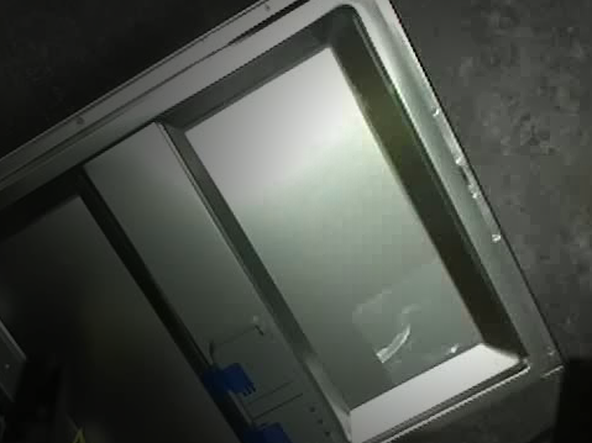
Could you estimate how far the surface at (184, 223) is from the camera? 1039 millimetres
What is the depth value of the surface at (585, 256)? 1405 millimetres
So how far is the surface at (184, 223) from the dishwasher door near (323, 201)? 162 millimetres
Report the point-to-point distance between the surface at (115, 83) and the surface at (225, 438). 490 millimetres
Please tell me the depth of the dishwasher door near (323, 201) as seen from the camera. 1075 millimetres
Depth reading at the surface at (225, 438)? 1152 millimetres
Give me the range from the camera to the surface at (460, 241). 1096 millimetres
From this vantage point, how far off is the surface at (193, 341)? 1083 millimetres
